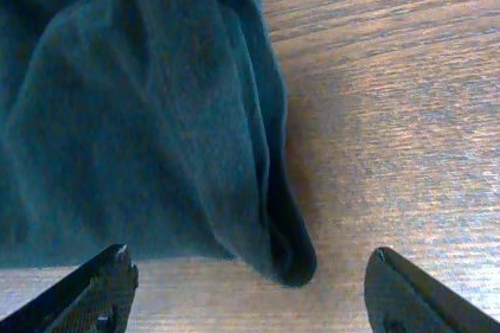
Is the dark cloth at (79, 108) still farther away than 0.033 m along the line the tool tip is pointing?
Yes
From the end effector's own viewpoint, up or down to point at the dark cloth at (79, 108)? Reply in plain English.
Direction: up.
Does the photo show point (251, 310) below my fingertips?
Yes.
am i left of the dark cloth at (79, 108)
No
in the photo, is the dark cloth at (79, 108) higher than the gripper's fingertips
Yes.
